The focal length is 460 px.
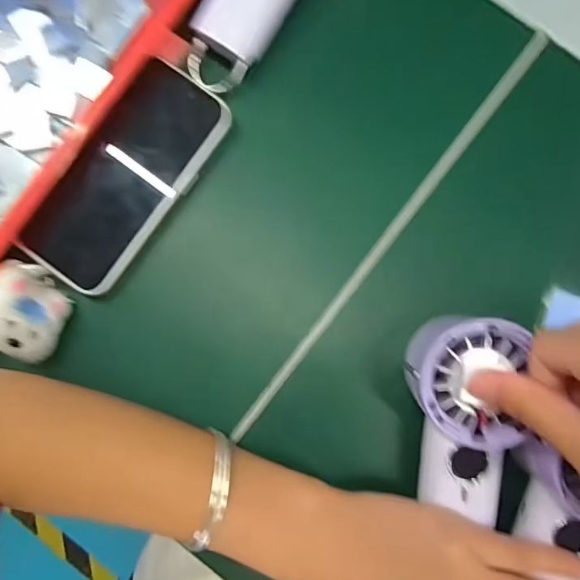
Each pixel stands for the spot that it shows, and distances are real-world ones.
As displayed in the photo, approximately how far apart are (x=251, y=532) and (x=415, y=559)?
0.274ft

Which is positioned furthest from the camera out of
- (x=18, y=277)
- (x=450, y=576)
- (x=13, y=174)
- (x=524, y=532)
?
(x=13, y=174)

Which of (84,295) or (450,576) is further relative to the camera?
(84,295)

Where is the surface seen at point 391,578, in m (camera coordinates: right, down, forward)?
(0.051, 0.145, 0.217)

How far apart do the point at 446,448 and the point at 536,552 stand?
0.218 ft

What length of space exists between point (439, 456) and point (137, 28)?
310mm

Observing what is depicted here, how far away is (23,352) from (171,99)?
181 millimetres

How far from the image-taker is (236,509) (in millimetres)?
228

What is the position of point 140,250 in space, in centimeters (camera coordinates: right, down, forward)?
(-9.5, -2.3, 30.1)

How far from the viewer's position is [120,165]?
11.94 inches

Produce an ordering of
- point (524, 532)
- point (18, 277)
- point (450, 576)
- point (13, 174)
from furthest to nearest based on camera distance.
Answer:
point (13, 174), point (18, 277), point (524, 532), point (450, 576)

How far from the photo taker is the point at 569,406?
0.613 feet

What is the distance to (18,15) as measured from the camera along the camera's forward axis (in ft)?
1.052

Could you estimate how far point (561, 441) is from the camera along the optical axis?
0.599 feet

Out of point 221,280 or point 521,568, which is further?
point 221,280

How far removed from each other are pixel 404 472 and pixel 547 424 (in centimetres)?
10.9

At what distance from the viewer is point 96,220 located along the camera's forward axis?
1.010ft

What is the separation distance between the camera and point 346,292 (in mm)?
297

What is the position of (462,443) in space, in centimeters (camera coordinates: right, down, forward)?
(8.7, 7.9, 22.7)

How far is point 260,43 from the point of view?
30.6cm

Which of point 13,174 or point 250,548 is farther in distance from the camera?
point 13,174

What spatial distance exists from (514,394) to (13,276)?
0.275m

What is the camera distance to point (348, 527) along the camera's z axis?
0.227 metres
